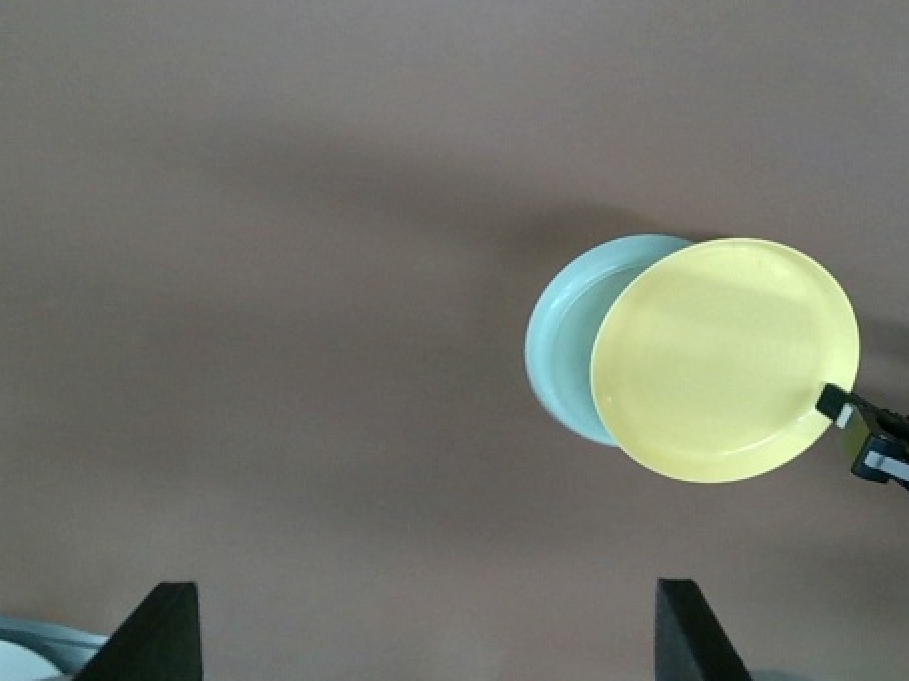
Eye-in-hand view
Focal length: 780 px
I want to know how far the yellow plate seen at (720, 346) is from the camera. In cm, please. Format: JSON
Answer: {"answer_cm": 53.7}
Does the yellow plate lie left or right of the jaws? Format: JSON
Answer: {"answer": "right"}
